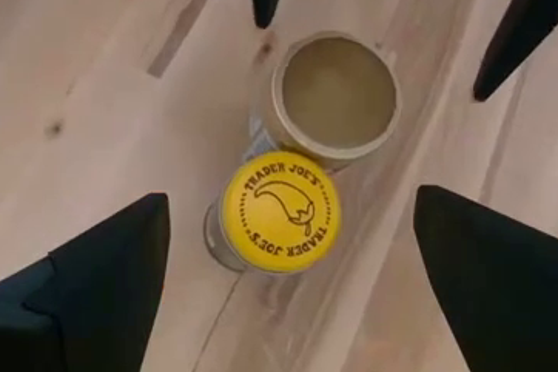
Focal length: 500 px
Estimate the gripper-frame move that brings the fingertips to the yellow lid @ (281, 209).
Right 0.5 cm, then down 4.4 cm, then forward 8.0 cm.

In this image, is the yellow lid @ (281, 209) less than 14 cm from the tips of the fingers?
Yes.

